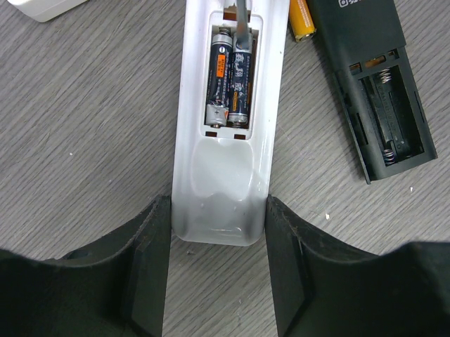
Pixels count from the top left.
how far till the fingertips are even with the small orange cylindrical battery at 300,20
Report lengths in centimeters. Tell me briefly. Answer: 6.2 cm forward.
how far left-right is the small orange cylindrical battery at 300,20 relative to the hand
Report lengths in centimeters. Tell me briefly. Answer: 4.1 cm right, approximately.
